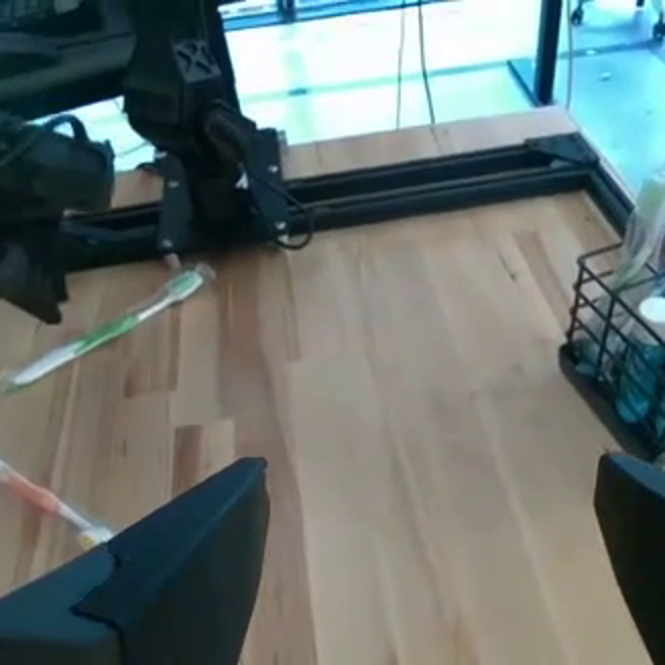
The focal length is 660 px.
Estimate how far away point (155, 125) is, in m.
0.564
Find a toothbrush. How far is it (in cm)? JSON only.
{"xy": [190, 281], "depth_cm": 60.4}
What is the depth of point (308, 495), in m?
0.444
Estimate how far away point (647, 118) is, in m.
2.516
